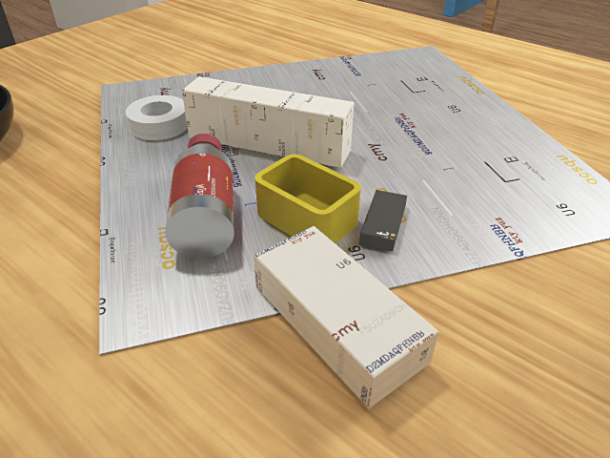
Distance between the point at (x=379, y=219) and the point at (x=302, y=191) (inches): 3.0
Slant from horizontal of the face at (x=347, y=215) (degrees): 90
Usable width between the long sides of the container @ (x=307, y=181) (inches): 1.6
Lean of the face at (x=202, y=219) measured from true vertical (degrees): 0
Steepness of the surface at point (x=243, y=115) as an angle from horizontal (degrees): 90
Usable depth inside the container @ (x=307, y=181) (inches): 1.2
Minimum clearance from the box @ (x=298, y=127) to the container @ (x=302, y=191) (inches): 1.7
